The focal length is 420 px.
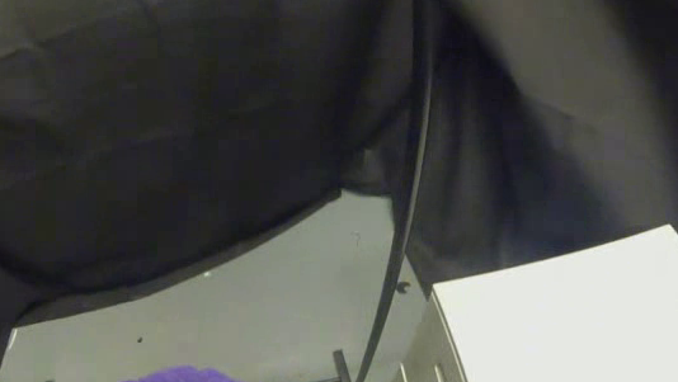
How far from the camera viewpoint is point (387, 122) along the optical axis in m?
1.305

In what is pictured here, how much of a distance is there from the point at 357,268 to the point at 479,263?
38.5 centimetres

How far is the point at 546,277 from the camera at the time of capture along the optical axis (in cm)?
49.3

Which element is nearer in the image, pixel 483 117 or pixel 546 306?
pixel 546 306

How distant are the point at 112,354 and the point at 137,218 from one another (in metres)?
0.507

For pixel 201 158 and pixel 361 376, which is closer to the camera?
pixel 361 376

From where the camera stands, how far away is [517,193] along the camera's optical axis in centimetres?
93.7

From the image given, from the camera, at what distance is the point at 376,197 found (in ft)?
5.001

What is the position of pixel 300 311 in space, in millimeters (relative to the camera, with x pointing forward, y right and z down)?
(1148, -103, 402)

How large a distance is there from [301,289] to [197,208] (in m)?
0.431

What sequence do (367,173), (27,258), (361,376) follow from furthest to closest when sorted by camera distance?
(367,173) > (27,258) > (361,376)

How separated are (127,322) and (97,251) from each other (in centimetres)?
29.1

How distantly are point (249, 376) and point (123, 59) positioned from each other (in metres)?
0.995

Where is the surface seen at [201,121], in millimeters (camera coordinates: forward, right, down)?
(1020, -357, -216)

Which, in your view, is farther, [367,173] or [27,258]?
[367,173]

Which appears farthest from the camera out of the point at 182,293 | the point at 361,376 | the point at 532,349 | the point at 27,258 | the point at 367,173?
the point at 367,173

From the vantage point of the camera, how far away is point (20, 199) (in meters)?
0.858

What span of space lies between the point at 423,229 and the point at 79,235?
3.583 feet

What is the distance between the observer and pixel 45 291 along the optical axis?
1.048m

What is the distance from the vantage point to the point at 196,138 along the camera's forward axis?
41.18 inches

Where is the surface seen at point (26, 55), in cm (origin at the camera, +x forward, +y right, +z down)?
(69.2, -69.5, -39.2)

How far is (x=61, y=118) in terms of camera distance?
81.9cm

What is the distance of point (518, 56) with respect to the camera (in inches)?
29.05
